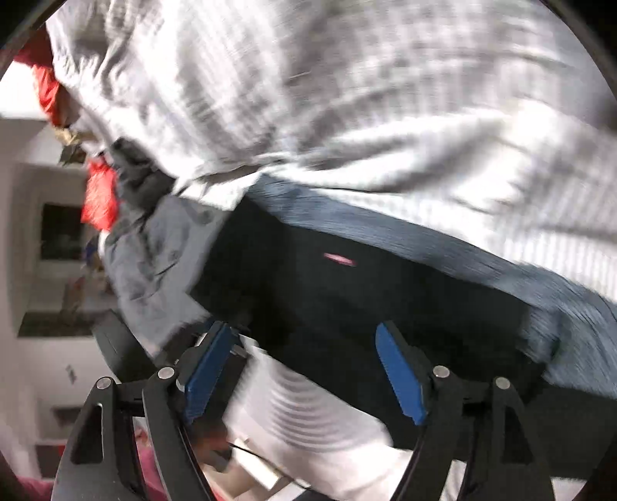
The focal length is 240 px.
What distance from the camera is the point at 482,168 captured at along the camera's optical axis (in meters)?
0.140

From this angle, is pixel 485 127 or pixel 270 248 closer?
pixel 485 127

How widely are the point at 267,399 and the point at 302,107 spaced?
0.350m

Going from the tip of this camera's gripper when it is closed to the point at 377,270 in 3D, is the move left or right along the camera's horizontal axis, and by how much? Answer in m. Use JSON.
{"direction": "right", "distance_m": 0.067}

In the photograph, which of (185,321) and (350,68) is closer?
(350,68)

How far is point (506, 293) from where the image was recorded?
0.475 ft

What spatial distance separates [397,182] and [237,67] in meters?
0.177

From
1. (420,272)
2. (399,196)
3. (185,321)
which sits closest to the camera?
(420,272)

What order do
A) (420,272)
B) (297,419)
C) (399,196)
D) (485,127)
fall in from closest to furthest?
(485,127)
(420,272)
(399,196)
(297,419)

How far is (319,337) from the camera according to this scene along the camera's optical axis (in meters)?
0.242

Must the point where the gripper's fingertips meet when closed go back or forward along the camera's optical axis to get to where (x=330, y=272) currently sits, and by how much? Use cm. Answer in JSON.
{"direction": "forward", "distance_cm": 11.2}

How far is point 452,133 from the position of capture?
12.0cm

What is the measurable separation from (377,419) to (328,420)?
6.3 centimetres

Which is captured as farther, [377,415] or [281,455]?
[281,455]

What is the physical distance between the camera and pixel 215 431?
0.432 ft

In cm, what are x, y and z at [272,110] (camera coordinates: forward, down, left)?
(17.3, -13.1, 2.8)

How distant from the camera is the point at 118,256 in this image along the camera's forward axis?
0.672 metres

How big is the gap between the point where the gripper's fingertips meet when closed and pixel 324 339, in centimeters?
12.1

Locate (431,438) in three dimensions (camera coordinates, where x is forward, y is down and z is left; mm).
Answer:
(43, 47, -34)

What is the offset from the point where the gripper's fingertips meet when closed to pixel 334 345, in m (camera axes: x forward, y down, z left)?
(0.106, 0.050, -0.030)

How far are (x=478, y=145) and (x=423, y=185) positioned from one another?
0.262 ft

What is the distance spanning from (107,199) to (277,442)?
1.299 meters

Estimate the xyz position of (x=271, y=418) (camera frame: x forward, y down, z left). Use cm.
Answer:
(28.9, 22.9, 4.8)

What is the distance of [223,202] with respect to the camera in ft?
1.327

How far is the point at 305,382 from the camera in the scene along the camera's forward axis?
264 millimetres

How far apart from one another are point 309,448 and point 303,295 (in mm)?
220

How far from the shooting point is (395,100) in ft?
0.408
